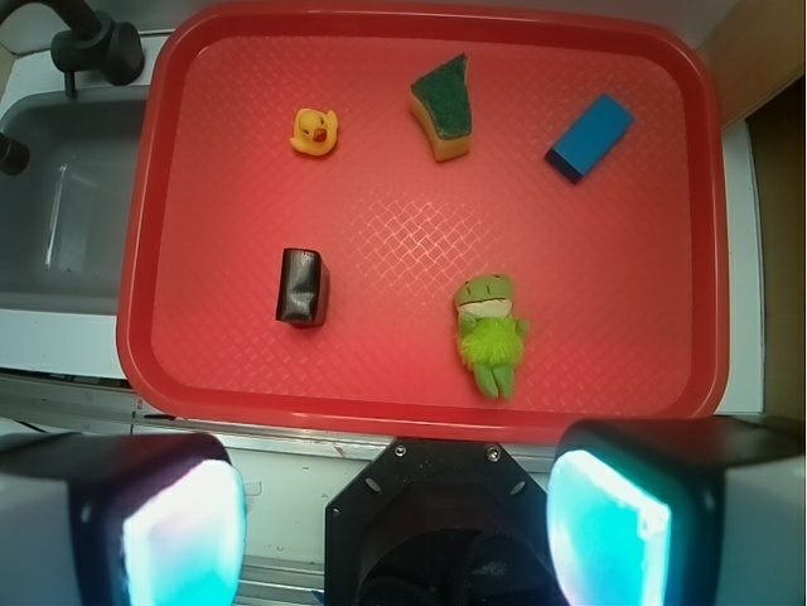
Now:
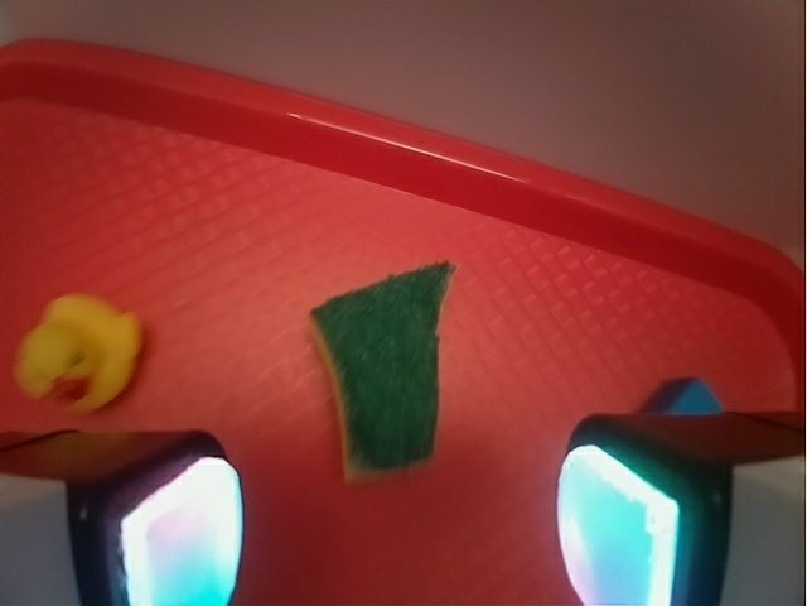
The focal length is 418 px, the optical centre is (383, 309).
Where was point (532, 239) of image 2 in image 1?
[509, 49]
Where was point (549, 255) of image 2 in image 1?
[519, 55]
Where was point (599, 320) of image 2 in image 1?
[551, 80]
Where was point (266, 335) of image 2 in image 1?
[389, 114]
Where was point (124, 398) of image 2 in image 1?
[335, 151]
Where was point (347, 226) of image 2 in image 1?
[415, 61]
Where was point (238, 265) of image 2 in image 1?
[370, 88]
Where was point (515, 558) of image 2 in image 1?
[523, 190]
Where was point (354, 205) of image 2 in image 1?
[417, 51]
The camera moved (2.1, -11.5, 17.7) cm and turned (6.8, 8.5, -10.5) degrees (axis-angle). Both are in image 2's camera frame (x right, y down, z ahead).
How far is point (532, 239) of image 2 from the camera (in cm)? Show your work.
In image 1: (509, 49)
Lens distortion: too large to triangulate
Estimated depth ≈ 16.1 cm
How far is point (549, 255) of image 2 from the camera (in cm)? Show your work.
In image 1: (519, 55)
Lens distortion: too large to triangulate
Estimated depth ≈ 16.1 cm
